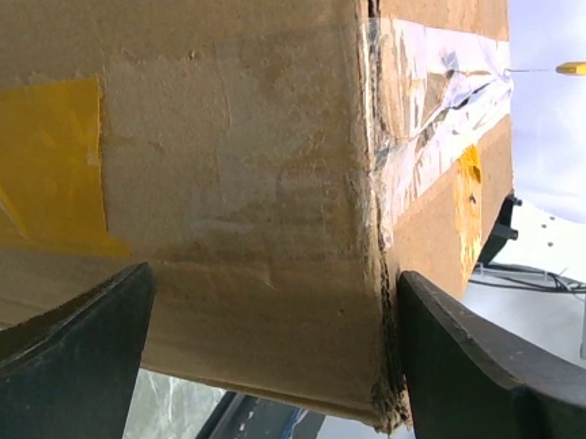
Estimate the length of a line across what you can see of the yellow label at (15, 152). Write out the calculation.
Actual span ≈ 5.4 cm
Edge pixels: (7, 90), (29, 249)
Apparent span = sqrt((29 - 7)^2 + (249 - 90)^2) = 161 px
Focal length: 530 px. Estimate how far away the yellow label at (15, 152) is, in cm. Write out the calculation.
Depth = focal length * actual span / apparent span = 530 * 5.4 / 161 = 17.8 cm
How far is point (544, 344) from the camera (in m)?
1.072
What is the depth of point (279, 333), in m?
0.139
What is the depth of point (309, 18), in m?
0.113
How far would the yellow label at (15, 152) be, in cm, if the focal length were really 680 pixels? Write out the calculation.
Depth = focal length * actual span / apparent span = 680 * 5.4 / 161 = 22.8 cm
